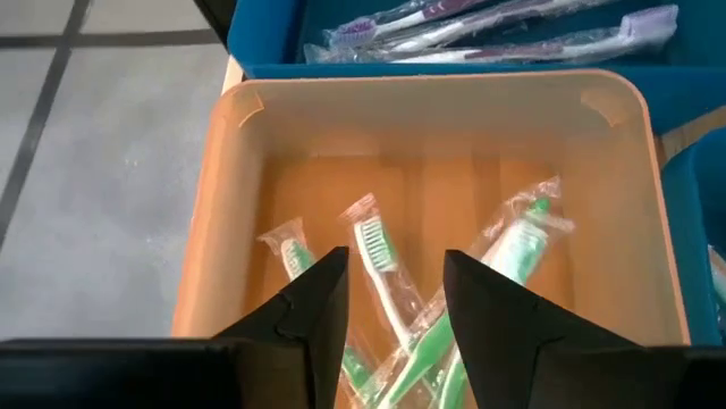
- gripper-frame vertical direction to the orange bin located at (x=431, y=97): up
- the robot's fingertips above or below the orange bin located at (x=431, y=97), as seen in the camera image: below
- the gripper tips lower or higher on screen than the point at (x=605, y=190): lower
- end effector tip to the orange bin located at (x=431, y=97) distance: 0.096 m
